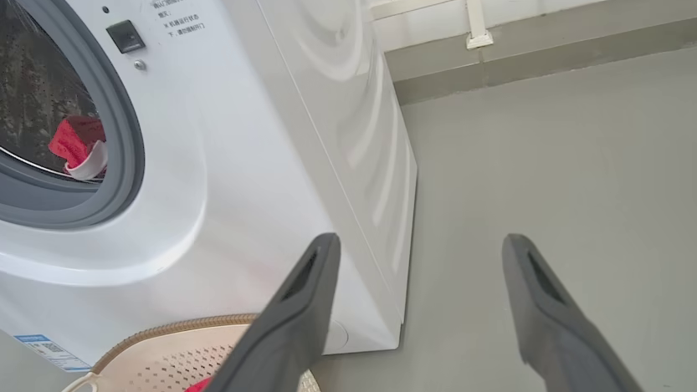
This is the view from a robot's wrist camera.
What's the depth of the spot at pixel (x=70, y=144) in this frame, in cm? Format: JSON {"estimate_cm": 49.3}
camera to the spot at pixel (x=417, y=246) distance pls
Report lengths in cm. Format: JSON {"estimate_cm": 62.7}
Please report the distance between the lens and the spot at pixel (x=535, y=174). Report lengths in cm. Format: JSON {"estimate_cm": 64.4}
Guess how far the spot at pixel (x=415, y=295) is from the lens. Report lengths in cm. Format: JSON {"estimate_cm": 56.4}
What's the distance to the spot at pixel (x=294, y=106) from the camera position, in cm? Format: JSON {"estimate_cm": 33.2}
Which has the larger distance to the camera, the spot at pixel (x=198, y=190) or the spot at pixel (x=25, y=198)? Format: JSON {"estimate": "spot at pixel (x=25, y=198)"}
